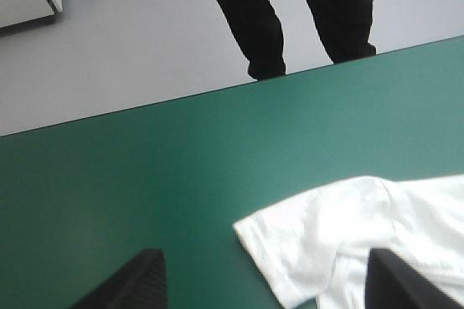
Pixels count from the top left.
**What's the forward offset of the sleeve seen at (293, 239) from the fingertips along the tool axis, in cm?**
24.8 centimeters.

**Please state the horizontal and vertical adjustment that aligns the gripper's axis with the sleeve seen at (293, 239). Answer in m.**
Right: 0.028 meters and down: 0.133 meters.

